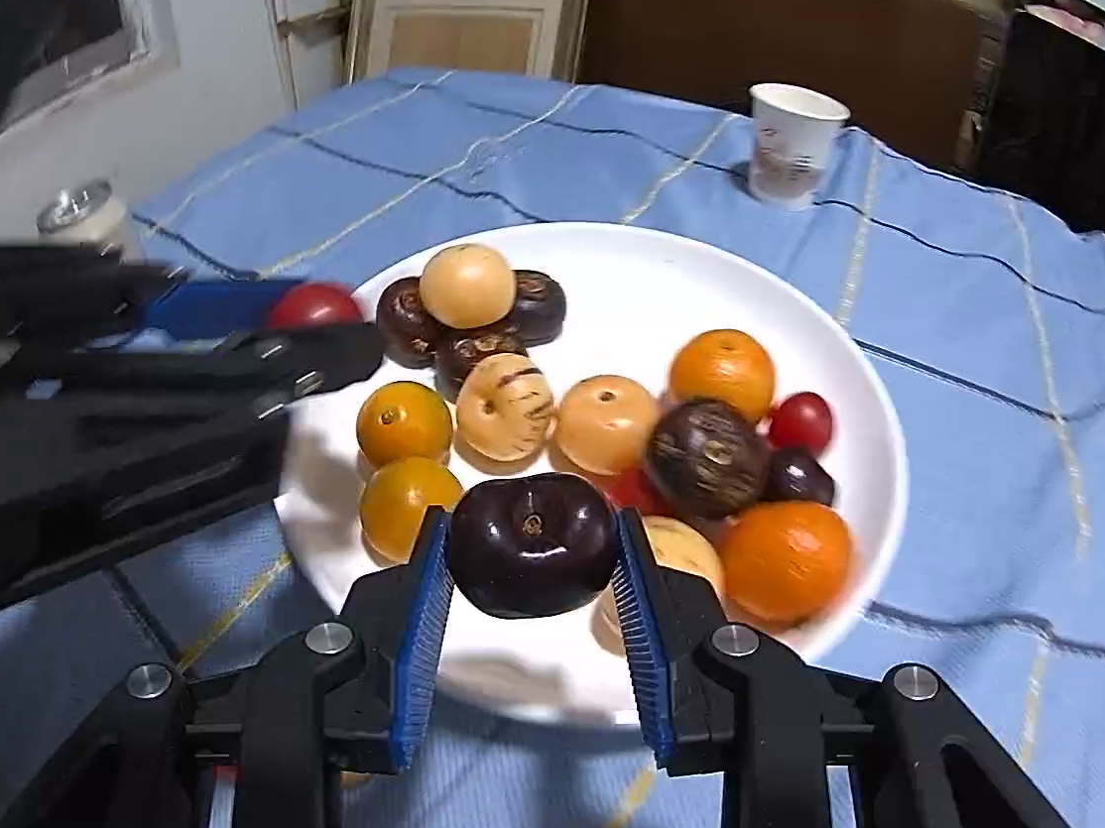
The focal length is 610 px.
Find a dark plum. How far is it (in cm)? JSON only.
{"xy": [533, 554], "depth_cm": 10.3}
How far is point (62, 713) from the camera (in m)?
0.157
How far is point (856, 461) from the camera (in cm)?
22.5
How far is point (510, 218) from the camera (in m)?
0.399
